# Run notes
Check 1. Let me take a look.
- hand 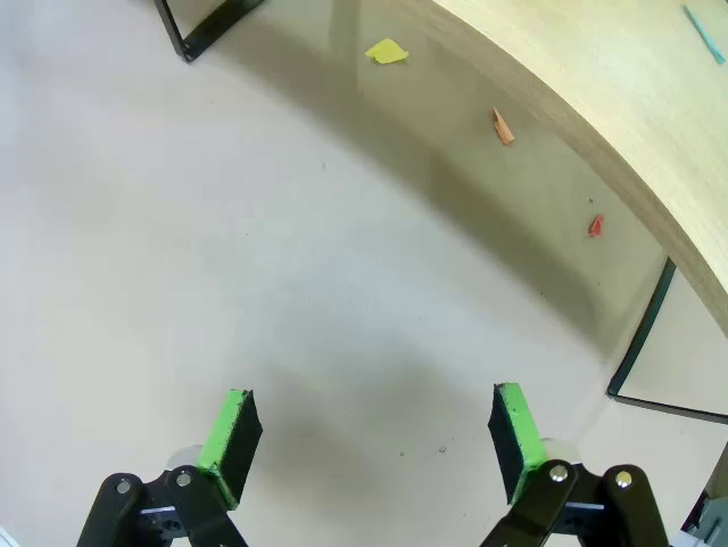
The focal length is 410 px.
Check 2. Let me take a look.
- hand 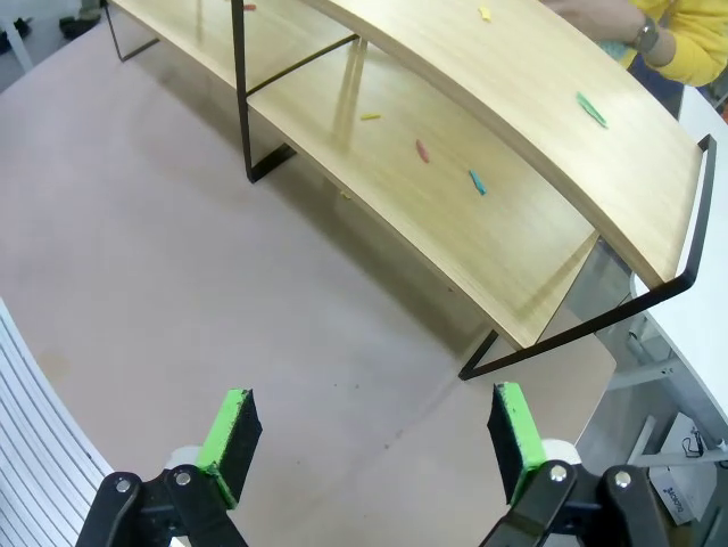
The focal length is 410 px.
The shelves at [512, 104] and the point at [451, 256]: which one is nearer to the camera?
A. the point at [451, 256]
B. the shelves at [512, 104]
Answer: B. the shelves at [512, 104]
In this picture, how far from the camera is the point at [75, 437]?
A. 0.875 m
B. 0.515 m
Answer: B. 0.515 m
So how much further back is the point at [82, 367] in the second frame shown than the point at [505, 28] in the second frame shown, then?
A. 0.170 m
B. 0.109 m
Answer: A. 0.170 m
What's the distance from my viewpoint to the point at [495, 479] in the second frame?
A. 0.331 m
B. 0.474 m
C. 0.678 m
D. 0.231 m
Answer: B. 0.474 m
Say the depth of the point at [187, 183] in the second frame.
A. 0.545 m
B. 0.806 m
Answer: A. 0.545 m
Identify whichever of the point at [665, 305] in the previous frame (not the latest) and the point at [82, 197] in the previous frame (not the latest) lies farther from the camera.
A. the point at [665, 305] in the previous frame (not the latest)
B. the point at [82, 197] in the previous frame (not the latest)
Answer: A. the point at [665, 305] in the previous frame (not the latest)
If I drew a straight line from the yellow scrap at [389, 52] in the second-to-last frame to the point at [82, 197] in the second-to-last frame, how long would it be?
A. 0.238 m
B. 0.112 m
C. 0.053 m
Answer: A. 0.238 m
